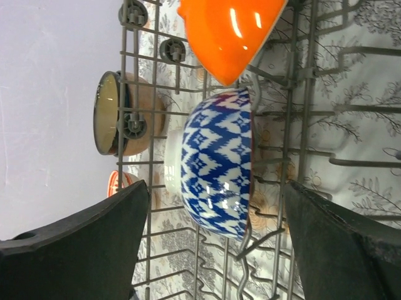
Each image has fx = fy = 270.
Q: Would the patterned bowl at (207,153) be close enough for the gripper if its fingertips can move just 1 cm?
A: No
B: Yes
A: A
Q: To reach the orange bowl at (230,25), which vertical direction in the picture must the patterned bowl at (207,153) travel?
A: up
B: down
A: A
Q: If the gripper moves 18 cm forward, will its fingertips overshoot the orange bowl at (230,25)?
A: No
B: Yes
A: B
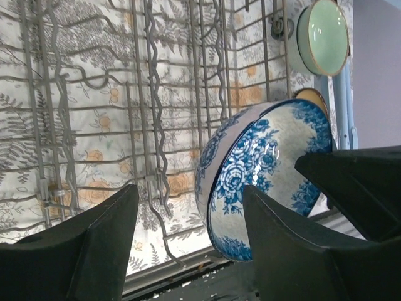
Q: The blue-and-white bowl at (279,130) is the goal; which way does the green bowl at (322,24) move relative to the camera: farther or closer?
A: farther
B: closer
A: B
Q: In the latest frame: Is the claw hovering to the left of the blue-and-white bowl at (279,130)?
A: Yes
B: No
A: A
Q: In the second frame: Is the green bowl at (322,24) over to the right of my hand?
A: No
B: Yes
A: B
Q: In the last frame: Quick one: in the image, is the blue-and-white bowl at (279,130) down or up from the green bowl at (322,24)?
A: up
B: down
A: B
